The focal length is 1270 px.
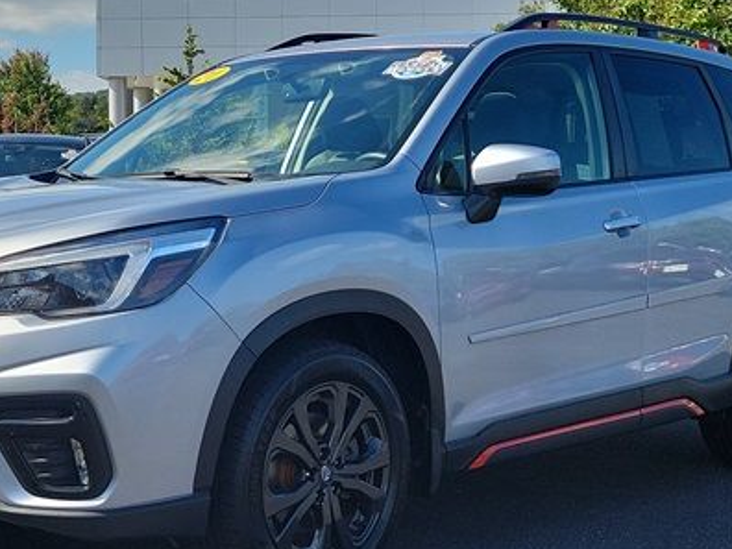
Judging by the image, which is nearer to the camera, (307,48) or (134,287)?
(134,287)

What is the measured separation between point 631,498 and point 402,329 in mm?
1800

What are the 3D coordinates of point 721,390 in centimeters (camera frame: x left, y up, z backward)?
(-149, -49, -540)

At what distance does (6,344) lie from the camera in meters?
3.32

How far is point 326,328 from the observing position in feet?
13.0

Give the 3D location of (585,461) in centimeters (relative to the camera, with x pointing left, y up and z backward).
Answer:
(-103, -88, -604)

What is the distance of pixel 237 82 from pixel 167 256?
1739mm

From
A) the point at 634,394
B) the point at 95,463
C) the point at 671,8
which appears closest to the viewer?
the point at 95,463

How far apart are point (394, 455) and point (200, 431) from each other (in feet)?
2.67

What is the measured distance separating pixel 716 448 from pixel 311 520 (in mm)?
2642

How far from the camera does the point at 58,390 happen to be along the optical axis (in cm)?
329

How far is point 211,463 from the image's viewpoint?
3.51 m

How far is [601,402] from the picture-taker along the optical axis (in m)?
4.77

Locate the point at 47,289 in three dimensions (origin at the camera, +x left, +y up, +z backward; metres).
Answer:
(0.86, -0.04, -3.39)

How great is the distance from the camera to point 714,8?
13784mm

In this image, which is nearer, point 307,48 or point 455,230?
point 455,230

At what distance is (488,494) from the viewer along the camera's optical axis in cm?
533

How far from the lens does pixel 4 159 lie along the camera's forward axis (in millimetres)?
12356

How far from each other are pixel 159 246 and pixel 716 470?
338cm

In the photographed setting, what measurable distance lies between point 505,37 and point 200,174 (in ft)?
4.33

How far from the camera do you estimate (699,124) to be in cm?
556

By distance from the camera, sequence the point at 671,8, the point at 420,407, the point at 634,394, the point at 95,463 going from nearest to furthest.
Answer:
the point at 95,463 < the point at 420,407 < the point at 634,394 < the point at 671,8

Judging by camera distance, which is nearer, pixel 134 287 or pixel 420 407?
pixel 134 287
